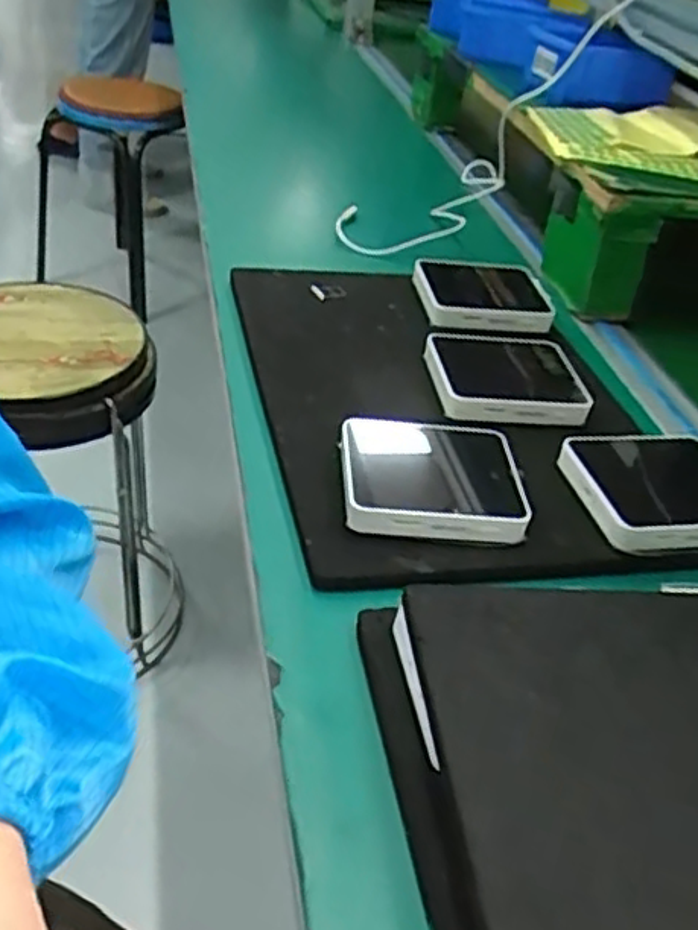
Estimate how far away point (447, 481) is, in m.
0.484
